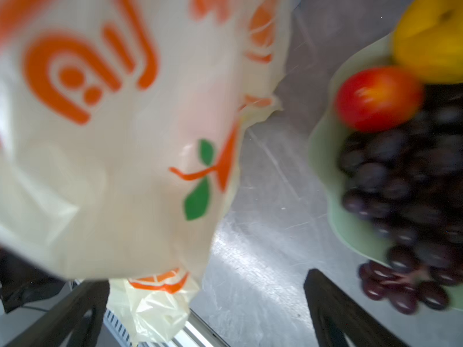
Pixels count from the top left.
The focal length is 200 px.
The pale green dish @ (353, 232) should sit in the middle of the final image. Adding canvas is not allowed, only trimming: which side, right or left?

Left

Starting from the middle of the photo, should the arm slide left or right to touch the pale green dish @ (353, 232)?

Right

